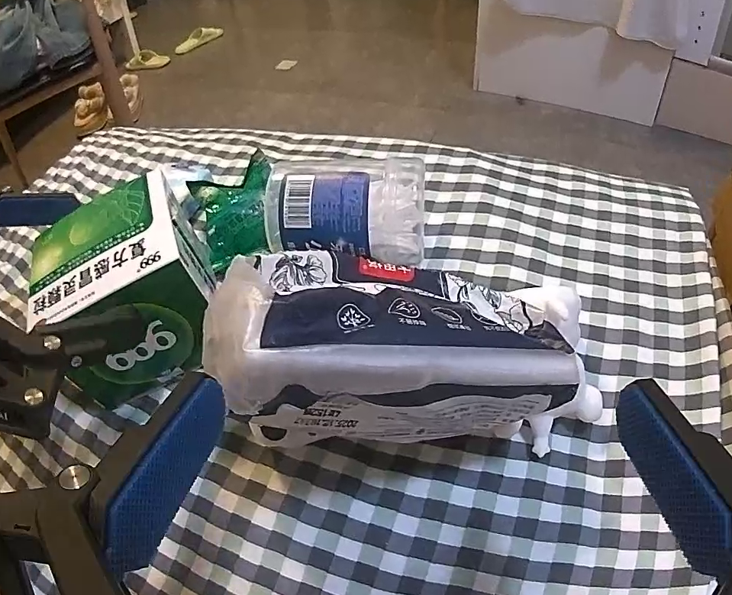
I'm trying to tell which is farther from the camera, the surface at <137, 181> or the surface at <214, 170>.
Answer: Of the surface at <137, 181> and the surface at <214, 170>, the camera is farther from the surface at <214, 170>.
What distance separates the surface at <459, 441> from the camera? A rough figure will do.
Answer: The estimated depth of the surface at <459, 441> from the camera is 0.21 m.
Need depth of the surface at <324, 48> from the camera. A rough figure will do.
Answer: The camera is separated from the surface at <324, 48> by 1.72 m.
